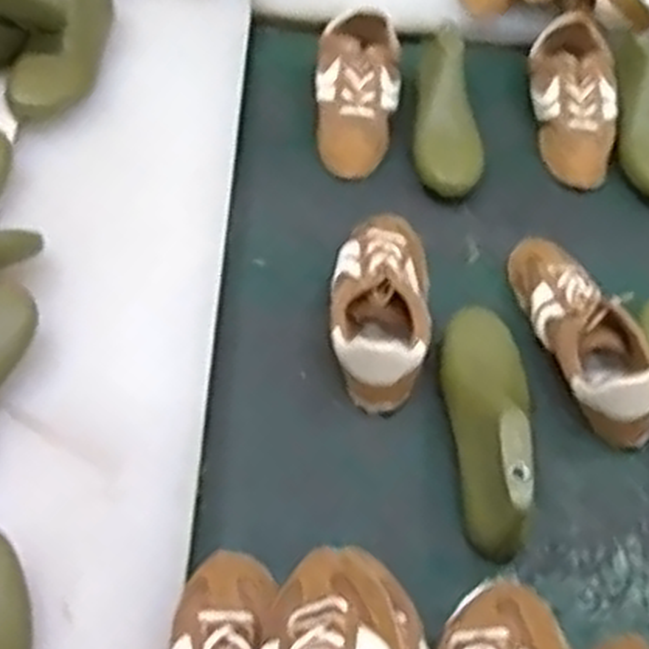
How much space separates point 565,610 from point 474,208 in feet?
1.576

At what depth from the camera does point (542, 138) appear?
113.4 centimetres

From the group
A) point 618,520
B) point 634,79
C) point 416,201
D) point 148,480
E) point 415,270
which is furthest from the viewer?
point 634,79

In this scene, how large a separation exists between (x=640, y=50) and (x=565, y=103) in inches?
5.26

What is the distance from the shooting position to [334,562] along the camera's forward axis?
0.624 meters

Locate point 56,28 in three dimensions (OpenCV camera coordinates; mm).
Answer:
(-289, -318, 994)

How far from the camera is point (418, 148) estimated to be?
106.0cm

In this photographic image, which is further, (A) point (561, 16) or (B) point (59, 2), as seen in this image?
(A) point (561, 16)

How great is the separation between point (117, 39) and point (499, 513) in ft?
2.267

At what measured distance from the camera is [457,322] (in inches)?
34.80

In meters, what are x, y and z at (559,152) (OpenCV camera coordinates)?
(0.278, -0.202, 1.114)

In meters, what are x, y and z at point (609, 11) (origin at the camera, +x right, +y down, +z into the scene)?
(0.358, -0.393, 1.197)

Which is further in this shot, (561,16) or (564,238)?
(561,16)

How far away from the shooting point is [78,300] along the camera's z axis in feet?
2.692

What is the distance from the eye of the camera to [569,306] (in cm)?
90.3

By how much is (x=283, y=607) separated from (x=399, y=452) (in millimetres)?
259

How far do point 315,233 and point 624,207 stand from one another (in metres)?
0.375

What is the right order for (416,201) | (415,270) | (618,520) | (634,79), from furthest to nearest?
(634,79)
(416,201)
(415,270)
(618,520)

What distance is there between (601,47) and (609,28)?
0.042 metres

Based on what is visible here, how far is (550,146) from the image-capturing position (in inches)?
44.22

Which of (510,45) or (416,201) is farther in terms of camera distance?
(510,45)

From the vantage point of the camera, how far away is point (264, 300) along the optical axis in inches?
36.26

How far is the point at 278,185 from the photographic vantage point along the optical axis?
1028 mm
